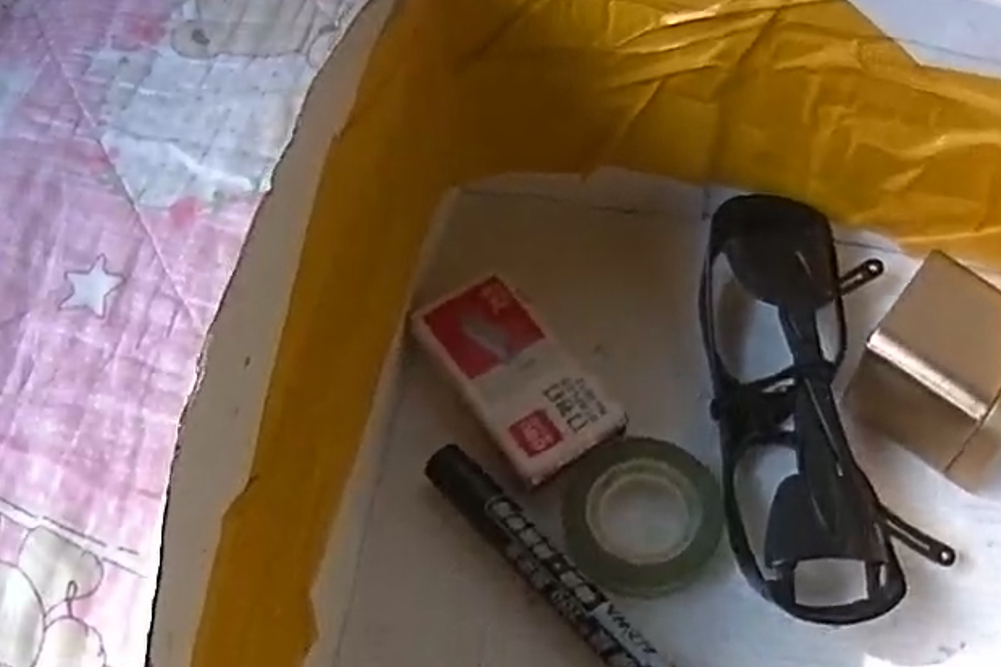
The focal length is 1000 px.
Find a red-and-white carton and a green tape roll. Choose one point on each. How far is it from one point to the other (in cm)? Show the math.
Red-and-white carton: at (517, 377), depth ≈ 29.1 cm
Green tape roll: at (643, 512), depth ≈ 28.4 cm
Offset in the image plane ≈ 5.4 cm
Depth offset = 29.1 − 28.4 = 0.7 cm
Straight-line distance = √(offset in the image plane² + depth offset²) = √(5.4² + 0.7²) = 5.4 cm
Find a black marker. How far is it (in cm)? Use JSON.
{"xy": [586, 596], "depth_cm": 26.5}
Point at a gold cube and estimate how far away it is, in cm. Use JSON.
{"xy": [958, 386], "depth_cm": 26.4}
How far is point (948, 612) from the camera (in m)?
0.279
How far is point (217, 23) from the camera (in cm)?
37.7
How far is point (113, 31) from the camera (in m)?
0.373
